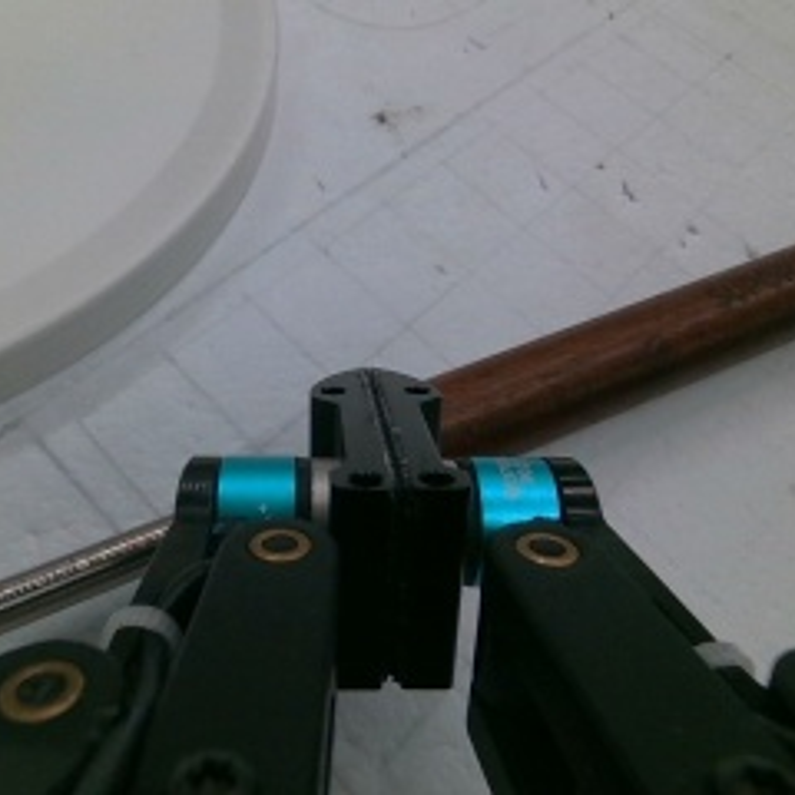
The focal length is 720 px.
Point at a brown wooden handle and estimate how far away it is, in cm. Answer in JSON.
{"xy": [554, 385], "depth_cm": 11.7}
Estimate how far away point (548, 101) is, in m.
0.179
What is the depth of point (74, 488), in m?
0.116
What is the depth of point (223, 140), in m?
0.144
